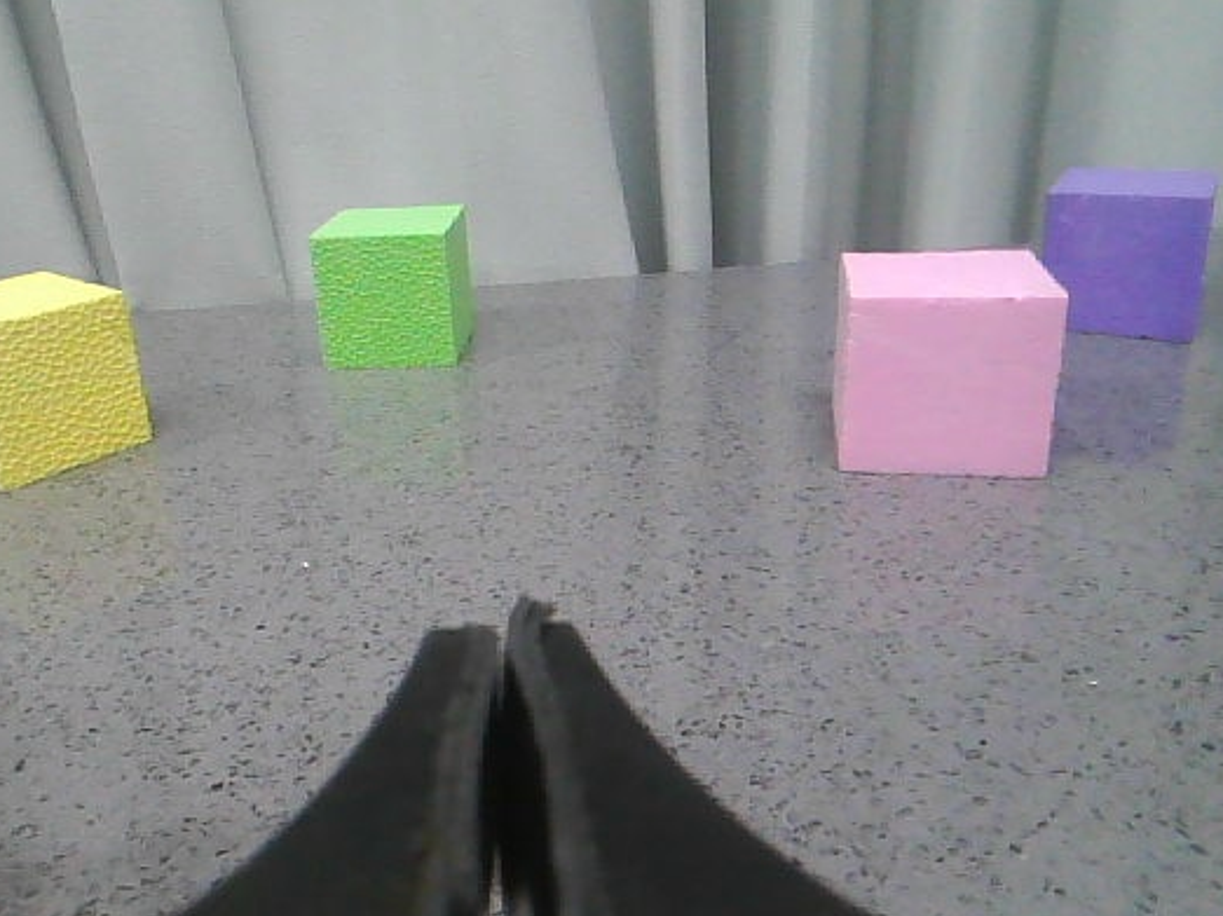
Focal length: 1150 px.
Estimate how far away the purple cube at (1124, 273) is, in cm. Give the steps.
True size ≈ 7.2 cm
Endpoints: (1119, 334), (1133, 170)
Apparent size = √((1133 - 1119)² + (334 - 170)²) = 165 px
Depth = focal length × true size / apparent size = 1150 × 7.2 / 165 = 50.2 cm
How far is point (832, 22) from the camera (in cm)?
61.8
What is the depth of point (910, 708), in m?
0.259
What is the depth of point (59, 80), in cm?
60.7
